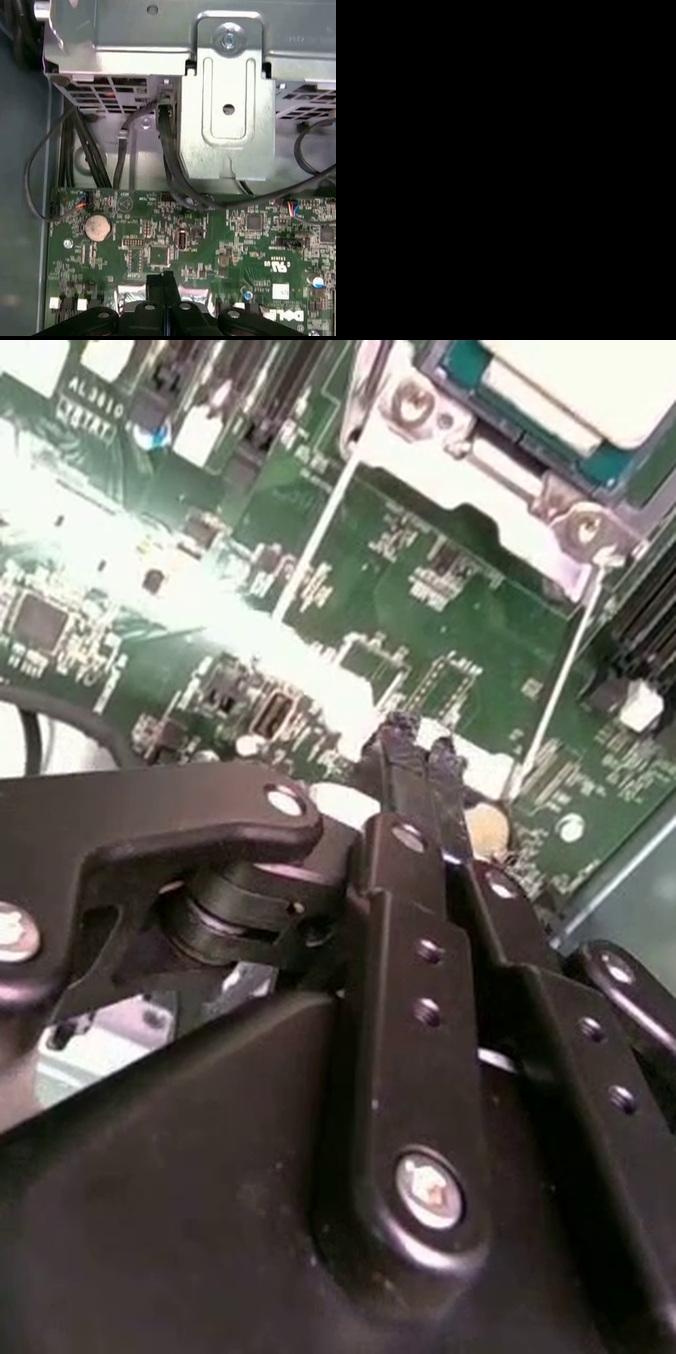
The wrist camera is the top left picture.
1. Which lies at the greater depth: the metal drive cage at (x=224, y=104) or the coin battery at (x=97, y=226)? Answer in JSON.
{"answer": "coin battery"}
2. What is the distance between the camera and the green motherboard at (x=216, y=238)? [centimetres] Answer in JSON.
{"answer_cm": 21.9}
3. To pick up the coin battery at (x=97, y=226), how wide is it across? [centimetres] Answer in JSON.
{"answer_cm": 2.2}
